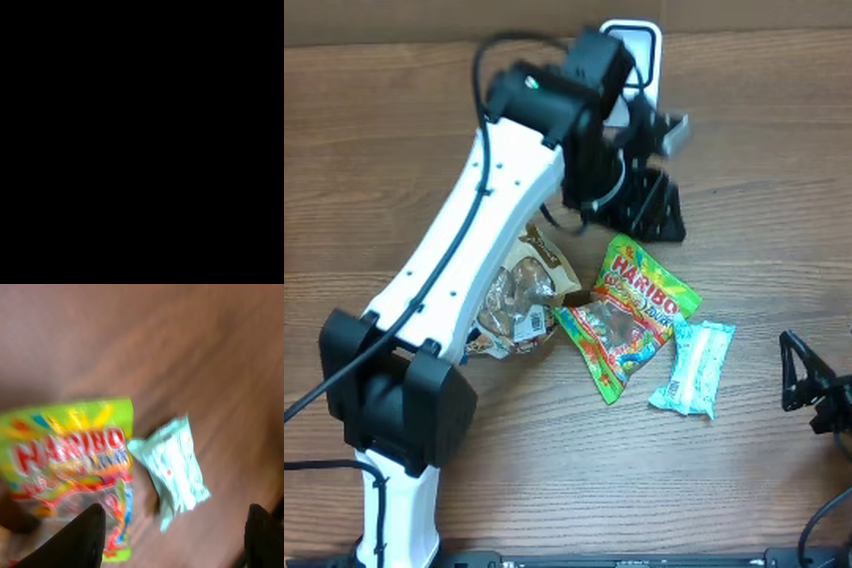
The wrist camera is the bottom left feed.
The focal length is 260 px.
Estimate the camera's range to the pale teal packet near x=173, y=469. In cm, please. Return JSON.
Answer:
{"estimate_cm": 27.6}
